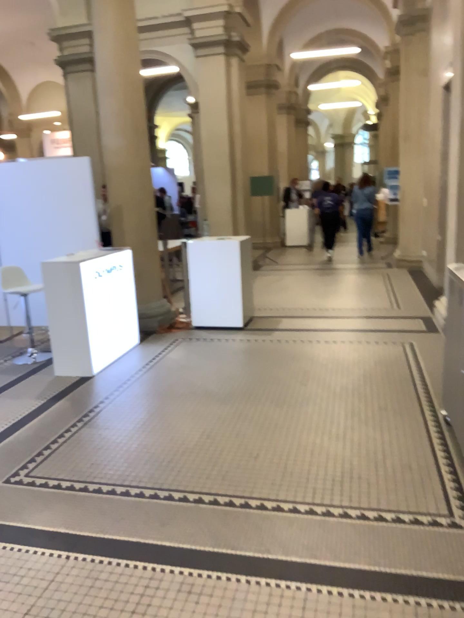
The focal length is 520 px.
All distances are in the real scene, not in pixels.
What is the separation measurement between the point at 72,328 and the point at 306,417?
2.17 metres

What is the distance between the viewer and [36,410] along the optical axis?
386 cm

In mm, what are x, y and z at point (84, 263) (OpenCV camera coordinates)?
(-1262, -375, 4434)

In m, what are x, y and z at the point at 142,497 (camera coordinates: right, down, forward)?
(-0.46, 0.97, 2.66)

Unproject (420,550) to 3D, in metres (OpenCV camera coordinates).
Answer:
(0.78, 1.02, 2.18)

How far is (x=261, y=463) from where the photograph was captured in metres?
2.94

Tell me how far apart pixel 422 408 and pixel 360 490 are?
1.15 meters

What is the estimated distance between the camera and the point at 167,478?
283 cm

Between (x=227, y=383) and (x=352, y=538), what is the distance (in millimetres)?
2055

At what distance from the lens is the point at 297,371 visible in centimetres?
438

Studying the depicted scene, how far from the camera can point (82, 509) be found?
2.58 meters

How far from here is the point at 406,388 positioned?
12.8 ft

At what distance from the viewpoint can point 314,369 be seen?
4414 millimetres

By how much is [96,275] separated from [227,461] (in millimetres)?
2324

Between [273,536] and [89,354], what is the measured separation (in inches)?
105

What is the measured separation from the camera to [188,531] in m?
2.37

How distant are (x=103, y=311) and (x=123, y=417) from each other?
4.52 ft

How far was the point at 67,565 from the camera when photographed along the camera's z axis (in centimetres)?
221

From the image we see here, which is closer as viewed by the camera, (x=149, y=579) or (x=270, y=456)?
(x=149, y=579)

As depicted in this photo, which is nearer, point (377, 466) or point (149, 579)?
point (149, 579)
